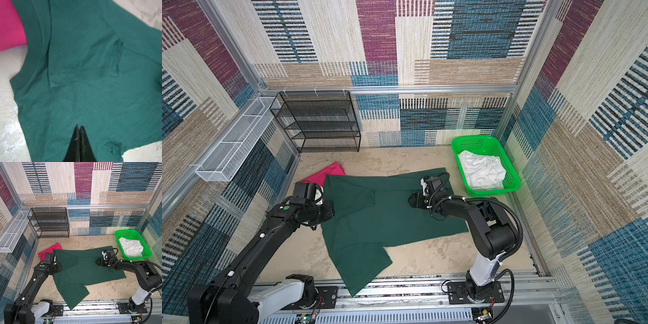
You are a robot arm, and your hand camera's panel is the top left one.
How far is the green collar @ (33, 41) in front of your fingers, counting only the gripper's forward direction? About 11.0 centimeters, forward only.
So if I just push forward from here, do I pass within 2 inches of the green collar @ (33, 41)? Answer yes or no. no
